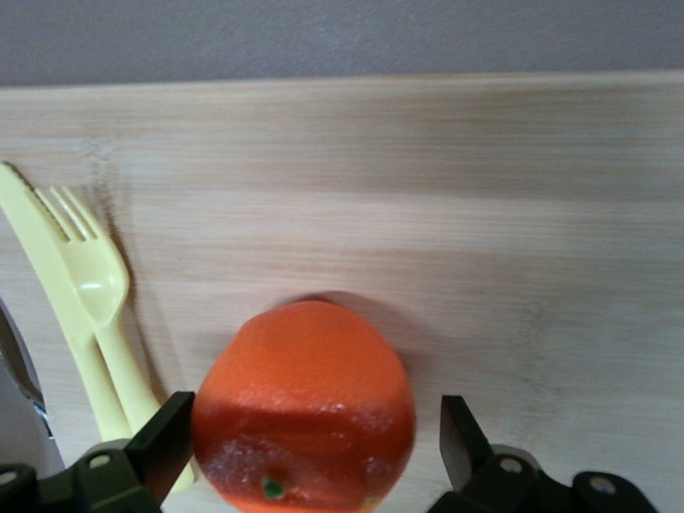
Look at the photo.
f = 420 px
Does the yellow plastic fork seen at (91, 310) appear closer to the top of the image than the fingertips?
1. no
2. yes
2
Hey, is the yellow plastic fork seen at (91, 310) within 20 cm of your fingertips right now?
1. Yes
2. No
1
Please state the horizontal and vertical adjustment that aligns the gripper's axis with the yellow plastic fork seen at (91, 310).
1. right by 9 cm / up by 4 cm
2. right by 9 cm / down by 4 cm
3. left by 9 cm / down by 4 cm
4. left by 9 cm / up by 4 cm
4
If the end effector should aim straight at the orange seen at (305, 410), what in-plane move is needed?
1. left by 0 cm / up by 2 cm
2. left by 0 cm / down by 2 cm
1
